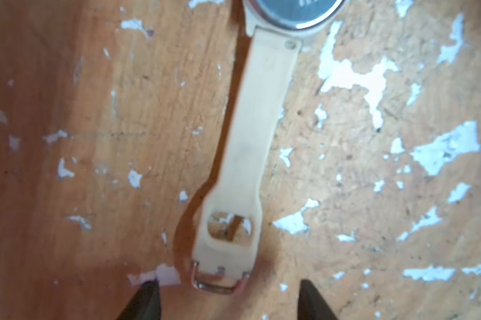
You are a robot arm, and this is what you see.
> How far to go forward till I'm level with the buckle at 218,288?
Approximately 9 millimetres.
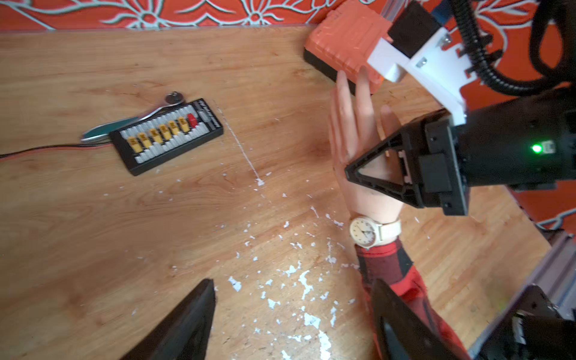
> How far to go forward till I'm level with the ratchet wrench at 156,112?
Approximately 270 millimetres.
